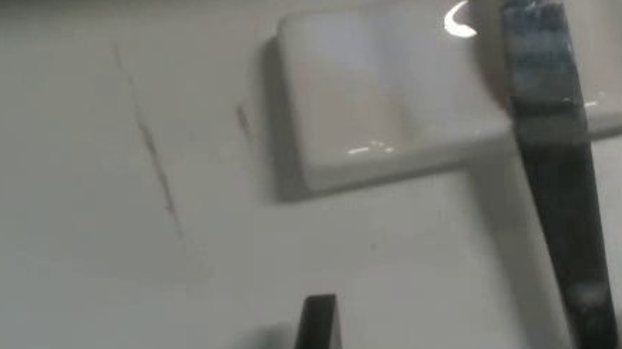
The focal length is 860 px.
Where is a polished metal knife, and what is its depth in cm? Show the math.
Position in the image: (546, 94)
Opposite edges: (517, 140), (587, 129)
Size in pixels = √((587 - 517)² + (140 - 129)²) = 71 px
Real size ≈ 1.6 cm
Depth = focal length · real size / size in pixels = 860 · 1.6 / 71 = 19.4 cm
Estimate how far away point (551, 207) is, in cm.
20.6
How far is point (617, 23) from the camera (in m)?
0.210
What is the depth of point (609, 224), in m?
0.219
